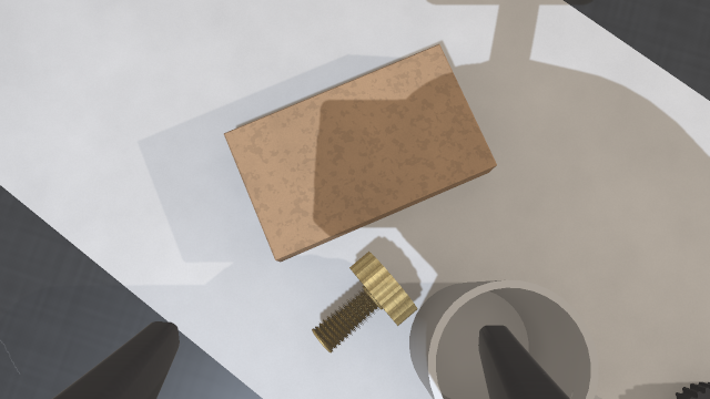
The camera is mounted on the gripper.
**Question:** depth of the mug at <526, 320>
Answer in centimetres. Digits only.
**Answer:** 30.7

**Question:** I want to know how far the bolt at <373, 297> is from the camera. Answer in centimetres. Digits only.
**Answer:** 29.5

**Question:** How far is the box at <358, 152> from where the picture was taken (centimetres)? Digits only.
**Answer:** 31.1

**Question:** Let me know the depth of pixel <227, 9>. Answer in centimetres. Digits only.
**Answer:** 34.7

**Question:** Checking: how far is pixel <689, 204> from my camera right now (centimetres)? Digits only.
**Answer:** 32.8

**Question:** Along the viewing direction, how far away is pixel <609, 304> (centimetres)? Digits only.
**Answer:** 32.0

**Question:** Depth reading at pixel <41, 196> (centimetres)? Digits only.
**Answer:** 33.2

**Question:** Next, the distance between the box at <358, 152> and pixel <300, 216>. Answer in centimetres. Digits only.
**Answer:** 4.5

